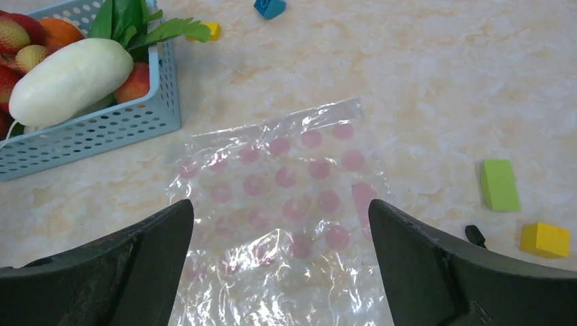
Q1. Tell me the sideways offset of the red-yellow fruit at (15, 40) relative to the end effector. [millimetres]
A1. left by 281

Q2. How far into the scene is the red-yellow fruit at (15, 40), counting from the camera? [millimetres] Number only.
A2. 304

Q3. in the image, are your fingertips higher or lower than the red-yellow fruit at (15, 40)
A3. lower

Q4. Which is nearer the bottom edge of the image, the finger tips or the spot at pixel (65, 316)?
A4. the spot at pixel (65, 316)

